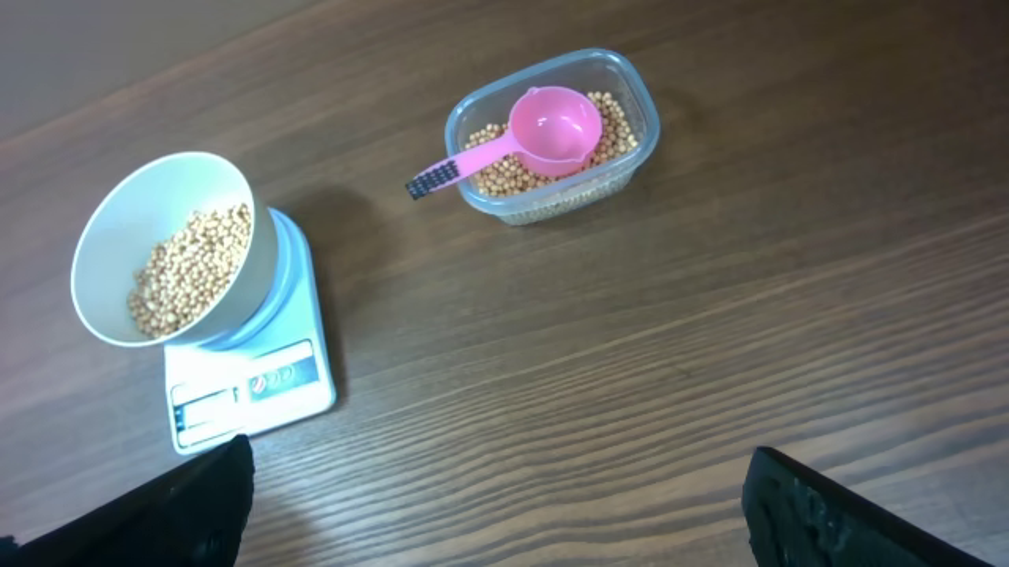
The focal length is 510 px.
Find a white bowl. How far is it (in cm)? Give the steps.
Location: (191, 181)
Opposite edges: (75, 255), (276, 241)
Apparent span = √((276 - 75)² + (255 - 241)²) = 201 px
True span ≈ 16.9 cm
Distance from the camera = focal length · true span / apparent span = 510 · 16.9 / 201 = 42.9 cm
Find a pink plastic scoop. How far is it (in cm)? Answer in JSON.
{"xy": [555, 120], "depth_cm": 43.8}
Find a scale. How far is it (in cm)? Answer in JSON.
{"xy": [246, 378], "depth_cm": 44.0}
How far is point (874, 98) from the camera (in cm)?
42.0
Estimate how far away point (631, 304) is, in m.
0.41
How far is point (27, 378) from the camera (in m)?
0.52
